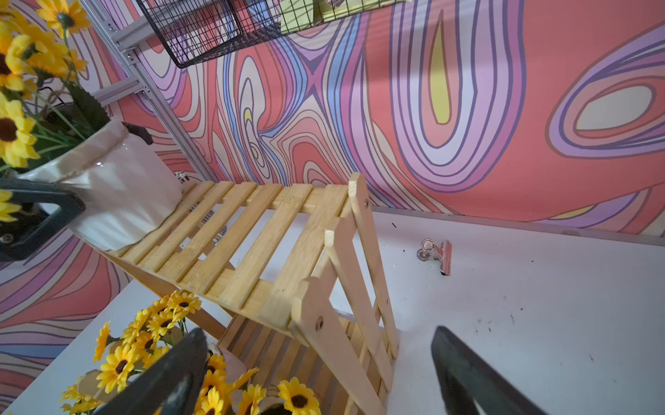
What's the distance from my viewpoint to the binder clip at x=437, y=252?

415 millimeters

Which is closer: pixel x=160, y=166, pixel x=526, y=176?

Pixel x=160, y=166

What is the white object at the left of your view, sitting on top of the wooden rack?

A white flower pot

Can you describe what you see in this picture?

A slatted wooden rack stands on a white surface with yellow artificial-looking flowers on and under it, in front of a wall with a colourful swirling pattern, with a small metal clip lying to the right.

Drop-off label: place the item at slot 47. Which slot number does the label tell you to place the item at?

Slot 47

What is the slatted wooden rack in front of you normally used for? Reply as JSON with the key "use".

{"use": "holding or displaying items such as potted plants"}

